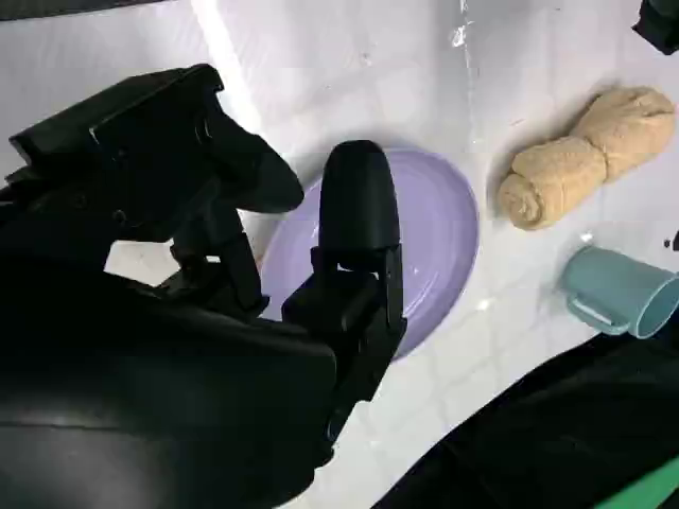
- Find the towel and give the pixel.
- [586, 156]
